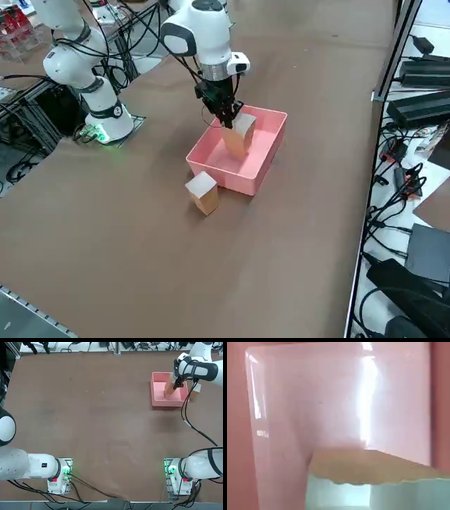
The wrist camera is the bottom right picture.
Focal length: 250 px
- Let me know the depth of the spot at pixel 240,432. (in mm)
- Maybe 257 mm.
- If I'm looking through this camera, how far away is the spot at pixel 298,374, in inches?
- That's 11.6 in.
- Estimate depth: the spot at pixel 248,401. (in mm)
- It's roughly 291 mm from the lens.
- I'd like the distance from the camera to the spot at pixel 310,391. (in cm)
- Maybe 29.4 cm.
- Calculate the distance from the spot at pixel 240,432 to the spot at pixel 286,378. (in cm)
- About 8.4 cm, straight-line.
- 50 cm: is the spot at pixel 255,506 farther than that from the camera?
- no
